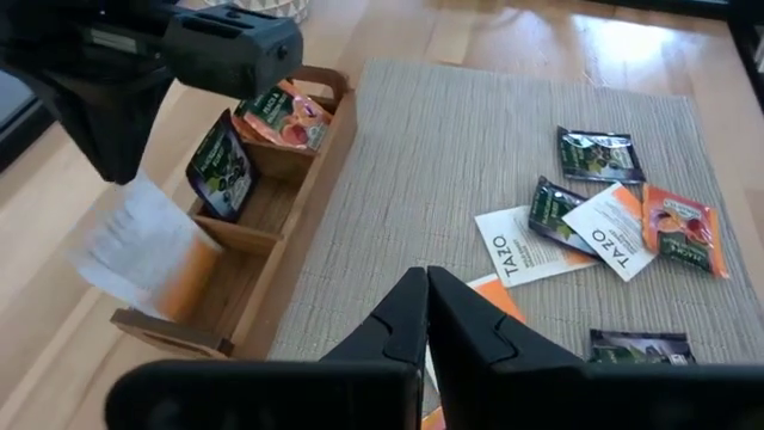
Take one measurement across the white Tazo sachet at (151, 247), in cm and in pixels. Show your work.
Actual size ~ 6.4 cm
Opposite edges: (109, 293), (184, 213)
Size in pixels = sqrt((184 - 109)**2 + (293 - 213)**2) = 110 px
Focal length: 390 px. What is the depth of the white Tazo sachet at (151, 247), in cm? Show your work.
Distance = focal length * actual size / size in pixels = 390 * 6.4 / 110 = 22.7 cm
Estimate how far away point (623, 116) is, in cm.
40.4
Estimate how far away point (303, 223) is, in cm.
28.5
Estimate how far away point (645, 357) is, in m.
0.268
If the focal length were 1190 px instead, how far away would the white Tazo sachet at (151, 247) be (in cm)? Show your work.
Distance = focal length * actual size / size in pixels = 1190 * 6.4 / 110 = 69.2 cm
